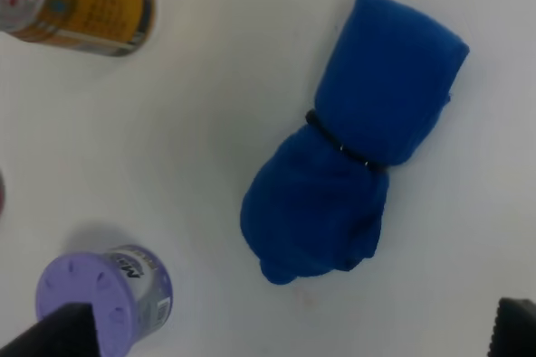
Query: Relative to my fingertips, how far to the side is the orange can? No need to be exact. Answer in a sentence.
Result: The TCP must translate sideways to align with the orange can, by 11 cm left.
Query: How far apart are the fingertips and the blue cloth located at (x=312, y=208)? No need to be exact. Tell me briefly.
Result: Distance from the fingertips to the blue cloth: 16 cm.
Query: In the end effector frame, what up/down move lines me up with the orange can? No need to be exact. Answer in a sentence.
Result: Viewed through the wrist-mounted camera, the orange can is displaced vertically from the gripper's boresight by 5 cm up.
